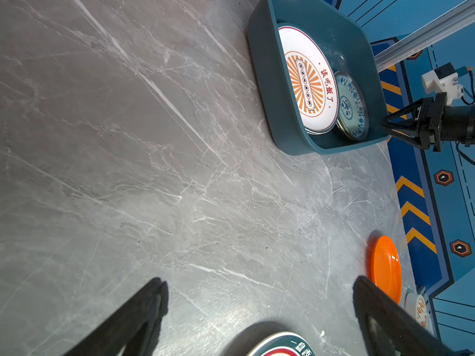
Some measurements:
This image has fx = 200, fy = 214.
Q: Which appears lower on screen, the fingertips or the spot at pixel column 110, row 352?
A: the spot at pixel column 110, row 352
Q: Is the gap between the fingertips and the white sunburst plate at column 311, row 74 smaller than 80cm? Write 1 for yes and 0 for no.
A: 1
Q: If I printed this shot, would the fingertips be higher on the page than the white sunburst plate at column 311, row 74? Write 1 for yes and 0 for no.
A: 0
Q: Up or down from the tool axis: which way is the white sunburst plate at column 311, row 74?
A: up
